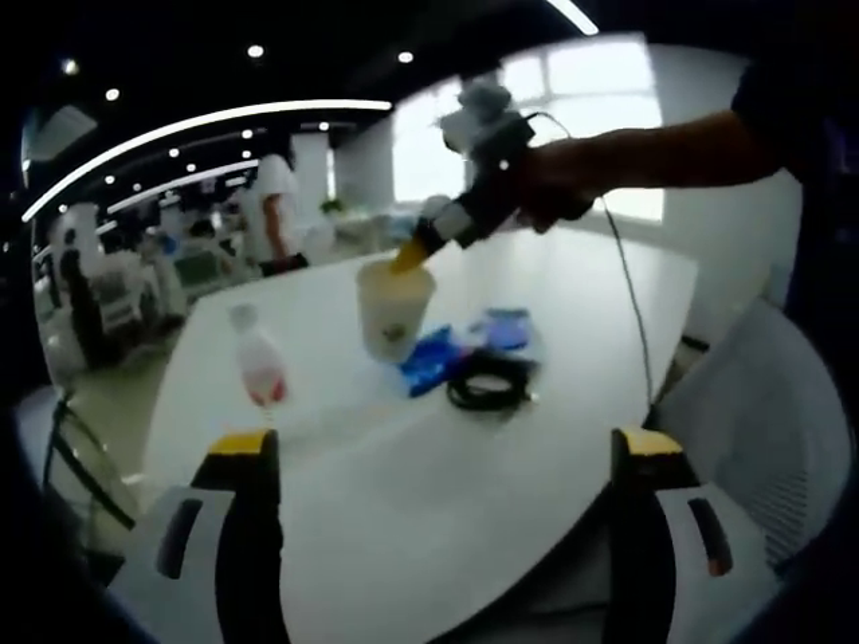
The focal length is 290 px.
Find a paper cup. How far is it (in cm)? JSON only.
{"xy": [392, 301], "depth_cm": 23.4}
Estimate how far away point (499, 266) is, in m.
0.974
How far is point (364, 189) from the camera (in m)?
5.192
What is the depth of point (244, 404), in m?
0.341
